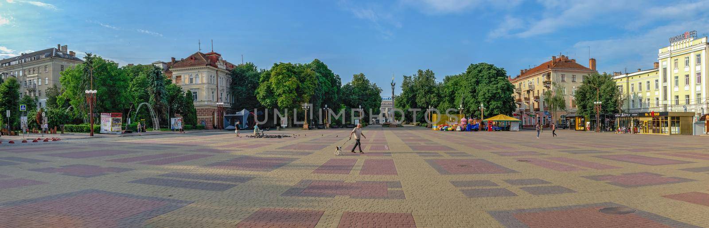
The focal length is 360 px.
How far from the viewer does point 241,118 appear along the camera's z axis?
2245 inches

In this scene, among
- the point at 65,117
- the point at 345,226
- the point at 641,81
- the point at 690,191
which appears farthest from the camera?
the point at 641,81

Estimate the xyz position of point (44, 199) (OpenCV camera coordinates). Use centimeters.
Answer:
(-605, 168, 695)

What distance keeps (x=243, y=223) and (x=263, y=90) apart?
2094 inches

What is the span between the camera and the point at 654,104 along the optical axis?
51.3m

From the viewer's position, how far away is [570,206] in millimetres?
6684

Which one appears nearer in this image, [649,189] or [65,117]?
[649,189]

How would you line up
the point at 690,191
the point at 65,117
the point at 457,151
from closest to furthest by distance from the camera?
the point at 690,191
the point at 457,151
the point at 65,117

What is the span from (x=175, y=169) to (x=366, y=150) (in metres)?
9.59

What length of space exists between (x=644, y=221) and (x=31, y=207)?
1039 cm

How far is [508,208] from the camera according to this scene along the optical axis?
6480 mm

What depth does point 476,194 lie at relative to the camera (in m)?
7.70

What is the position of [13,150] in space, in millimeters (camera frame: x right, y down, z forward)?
(-17777, 1880, 18516)

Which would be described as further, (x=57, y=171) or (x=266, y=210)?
(x=57, y=171)

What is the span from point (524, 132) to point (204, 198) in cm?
4719

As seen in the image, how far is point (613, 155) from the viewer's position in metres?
15.5

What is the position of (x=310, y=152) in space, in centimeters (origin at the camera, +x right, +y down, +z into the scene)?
(-208, 185, 1692)

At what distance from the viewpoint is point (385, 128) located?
6756 centimetres

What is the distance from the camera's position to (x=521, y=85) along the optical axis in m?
79.6

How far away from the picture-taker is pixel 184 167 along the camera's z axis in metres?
11.8

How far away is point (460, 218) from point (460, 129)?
46.0 meters

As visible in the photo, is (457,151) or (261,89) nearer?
(457,151)

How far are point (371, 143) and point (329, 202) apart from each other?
58.3 feet
